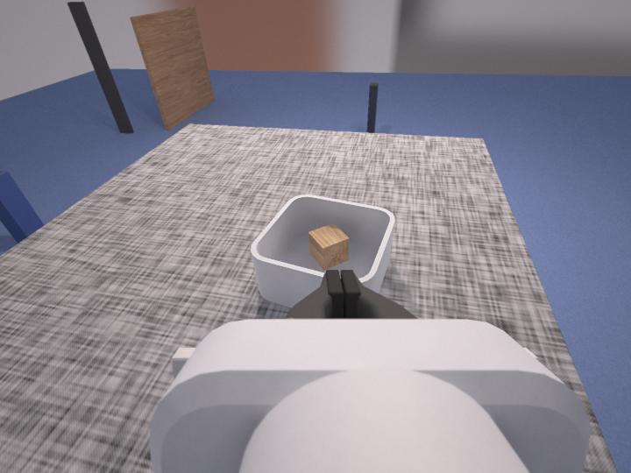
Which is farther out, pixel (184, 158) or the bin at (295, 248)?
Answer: Pixel (184, 158).
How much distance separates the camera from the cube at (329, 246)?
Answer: About 13.1 in.
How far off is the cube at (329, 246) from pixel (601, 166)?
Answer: About 102.9 in.
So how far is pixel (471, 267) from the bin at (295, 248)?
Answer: About 7.4 in.
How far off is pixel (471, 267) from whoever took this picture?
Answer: About 13.7 in.
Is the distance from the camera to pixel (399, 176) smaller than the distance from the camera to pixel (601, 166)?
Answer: Yes.
